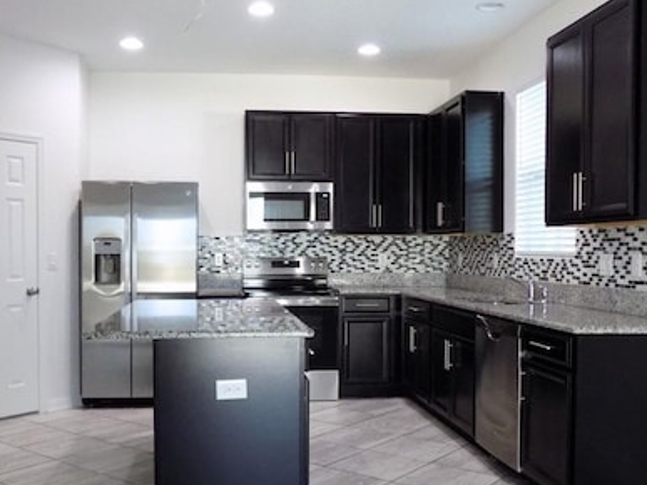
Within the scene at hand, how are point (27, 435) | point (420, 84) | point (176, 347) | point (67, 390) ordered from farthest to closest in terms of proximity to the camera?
point (420, 84) → point (67, 390) → point (27, 435) → point (176, 347)

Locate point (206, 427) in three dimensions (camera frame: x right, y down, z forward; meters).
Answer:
(-0.50, 0.79, 2.73)

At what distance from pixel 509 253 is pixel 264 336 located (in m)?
2.92

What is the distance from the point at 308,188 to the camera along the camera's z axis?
5805 mm

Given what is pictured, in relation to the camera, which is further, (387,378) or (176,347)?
(387,378)

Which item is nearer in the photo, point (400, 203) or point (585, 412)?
point (585, 412)

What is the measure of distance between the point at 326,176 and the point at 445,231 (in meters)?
1.14

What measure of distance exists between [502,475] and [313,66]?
148 inches

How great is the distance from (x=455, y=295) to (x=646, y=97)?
240 centimetres

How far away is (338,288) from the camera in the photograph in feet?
19.5

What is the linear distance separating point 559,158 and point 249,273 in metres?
3.08

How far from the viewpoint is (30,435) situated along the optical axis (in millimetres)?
4366

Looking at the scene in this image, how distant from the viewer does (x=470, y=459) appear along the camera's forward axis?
4029 millimetres

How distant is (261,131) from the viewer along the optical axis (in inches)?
228

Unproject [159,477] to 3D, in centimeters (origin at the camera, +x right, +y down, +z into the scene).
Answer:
(-70, 100, 269)

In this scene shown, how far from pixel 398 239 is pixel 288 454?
368 cm

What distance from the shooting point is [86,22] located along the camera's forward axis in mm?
4602

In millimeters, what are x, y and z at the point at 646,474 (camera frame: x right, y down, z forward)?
(1451, 1048, 2995)

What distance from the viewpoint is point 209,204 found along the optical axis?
5.99m

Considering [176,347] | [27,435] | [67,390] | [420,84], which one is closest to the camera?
[176,347]

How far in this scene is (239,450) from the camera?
2.75 m

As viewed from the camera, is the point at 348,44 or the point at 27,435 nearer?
the point at 27,435

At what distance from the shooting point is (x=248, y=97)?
6119mm
